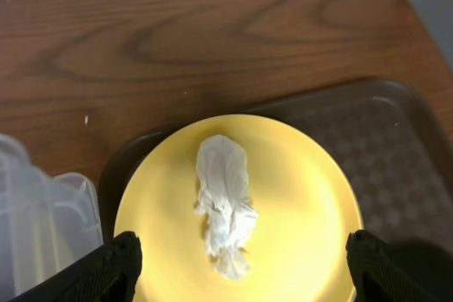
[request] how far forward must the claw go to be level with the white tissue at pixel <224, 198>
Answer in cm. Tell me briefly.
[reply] Still 10.2 centimetres.
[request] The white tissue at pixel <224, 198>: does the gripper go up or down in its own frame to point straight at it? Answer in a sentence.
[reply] Move down.
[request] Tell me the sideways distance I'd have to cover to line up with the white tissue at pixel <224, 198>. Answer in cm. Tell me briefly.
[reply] 1.3 centimetres to the left.
